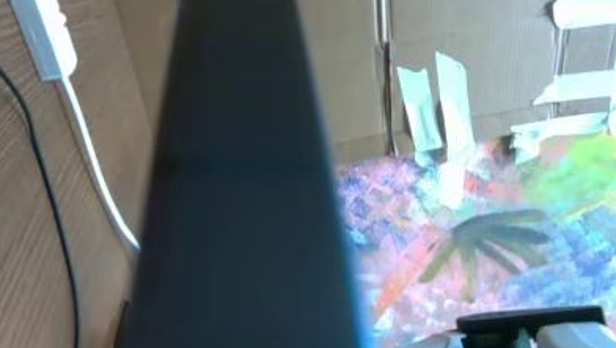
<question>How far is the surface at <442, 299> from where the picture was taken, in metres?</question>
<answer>1.258 m</answer>
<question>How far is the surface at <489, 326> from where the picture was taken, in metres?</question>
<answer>0.505 m</answer>
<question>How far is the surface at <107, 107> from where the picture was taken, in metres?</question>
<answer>0.668 m</answer>
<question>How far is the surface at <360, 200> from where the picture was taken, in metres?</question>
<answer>1.097 m</answer>
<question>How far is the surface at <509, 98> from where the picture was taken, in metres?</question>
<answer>1.034 m</answer>
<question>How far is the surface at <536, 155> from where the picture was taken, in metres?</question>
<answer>1.114 m</answer>
